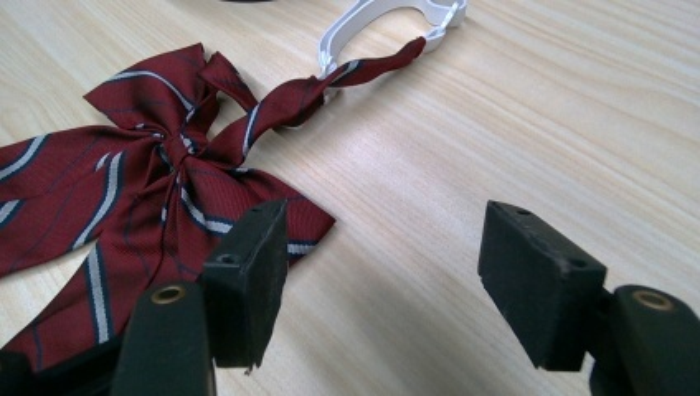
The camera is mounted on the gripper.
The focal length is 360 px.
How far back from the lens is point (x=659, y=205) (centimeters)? 13.0 cm
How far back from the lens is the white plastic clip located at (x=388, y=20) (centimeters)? 17.9 cm
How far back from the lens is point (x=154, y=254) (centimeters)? 13.8 cm
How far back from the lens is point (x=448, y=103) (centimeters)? 15.6 cm
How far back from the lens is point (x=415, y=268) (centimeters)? 12.9 cm
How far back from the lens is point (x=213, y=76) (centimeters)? 15.0 cm
